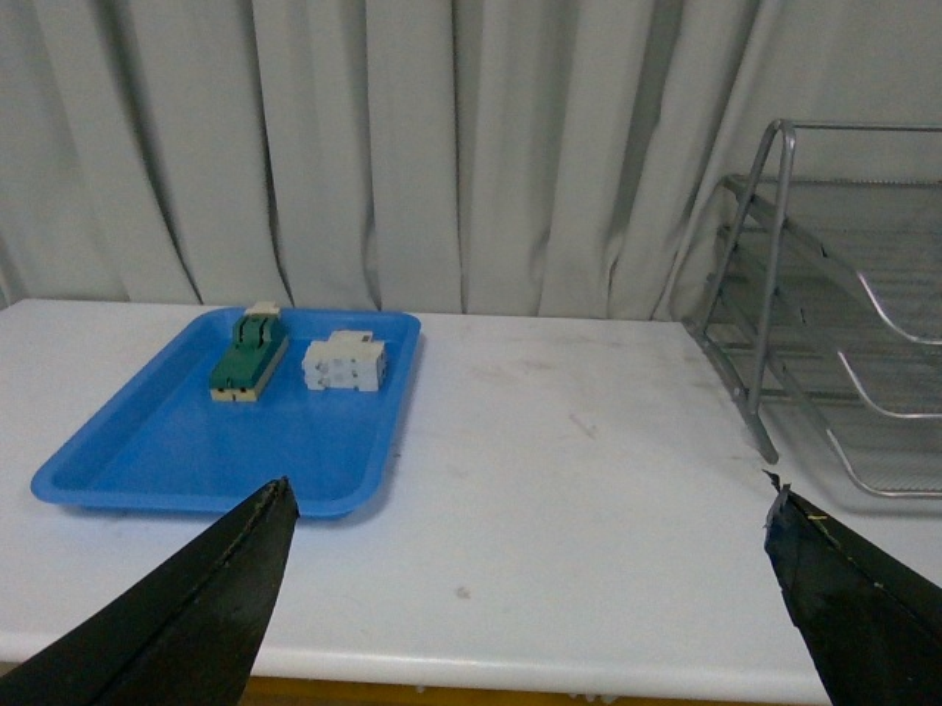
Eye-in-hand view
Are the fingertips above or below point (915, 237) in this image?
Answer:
below
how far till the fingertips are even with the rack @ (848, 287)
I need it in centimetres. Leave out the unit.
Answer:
31.7
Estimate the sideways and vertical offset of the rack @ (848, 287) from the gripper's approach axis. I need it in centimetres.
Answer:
right: 26.7, down: 9.6
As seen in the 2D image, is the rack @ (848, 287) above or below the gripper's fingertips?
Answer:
above
